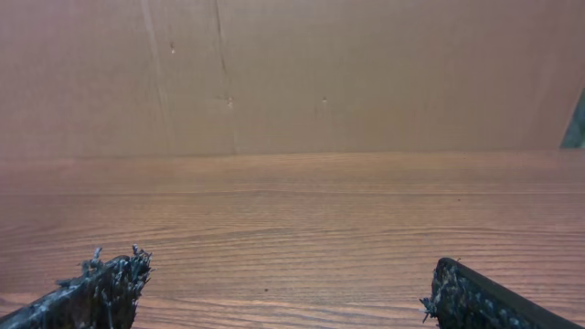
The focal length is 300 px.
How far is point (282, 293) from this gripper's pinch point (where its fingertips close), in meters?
0.239

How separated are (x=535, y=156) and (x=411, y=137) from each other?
0.744ft

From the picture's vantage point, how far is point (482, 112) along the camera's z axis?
1.887ft

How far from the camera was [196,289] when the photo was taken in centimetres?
32.2

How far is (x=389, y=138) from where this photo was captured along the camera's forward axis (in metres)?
0.611

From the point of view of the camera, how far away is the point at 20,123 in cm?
66.6

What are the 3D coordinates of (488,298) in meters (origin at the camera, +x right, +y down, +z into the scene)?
(0.047, 0.032, 0.070)

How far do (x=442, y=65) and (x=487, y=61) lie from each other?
0.257ft

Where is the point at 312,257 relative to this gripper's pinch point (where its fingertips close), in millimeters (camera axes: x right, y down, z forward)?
(27, 78, 261)

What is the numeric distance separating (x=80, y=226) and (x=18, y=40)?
1.432 feet

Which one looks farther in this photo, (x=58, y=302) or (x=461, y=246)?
(x=461, y=246)

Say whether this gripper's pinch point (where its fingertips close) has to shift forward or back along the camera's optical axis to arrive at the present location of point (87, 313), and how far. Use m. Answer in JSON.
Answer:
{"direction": "back", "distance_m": 0.025}

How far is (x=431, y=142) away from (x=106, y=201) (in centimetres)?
62.4

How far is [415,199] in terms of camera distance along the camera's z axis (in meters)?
0.452

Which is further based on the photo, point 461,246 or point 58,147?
point 58,147

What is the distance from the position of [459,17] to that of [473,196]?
31.0 centimetres

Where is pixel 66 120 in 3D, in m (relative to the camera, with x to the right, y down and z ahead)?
(-0.498, -0.095, 0.653)

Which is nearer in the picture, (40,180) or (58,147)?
(40,180)

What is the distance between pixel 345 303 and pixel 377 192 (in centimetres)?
22.3

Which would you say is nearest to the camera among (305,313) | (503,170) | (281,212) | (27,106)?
(305,313)

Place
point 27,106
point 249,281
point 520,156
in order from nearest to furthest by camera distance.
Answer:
1. point 249,281
2. point 520,156
3. point 27,106

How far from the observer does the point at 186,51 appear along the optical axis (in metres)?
0.574

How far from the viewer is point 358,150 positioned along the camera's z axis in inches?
24.78

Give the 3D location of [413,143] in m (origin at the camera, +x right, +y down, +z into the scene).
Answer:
(0.256, -0.041, 0.612)

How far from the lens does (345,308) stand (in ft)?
0.952

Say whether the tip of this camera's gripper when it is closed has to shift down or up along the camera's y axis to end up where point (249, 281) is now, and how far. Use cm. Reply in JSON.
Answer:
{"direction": "down", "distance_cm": 9.7}

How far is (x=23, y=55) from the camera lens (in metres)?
0.601
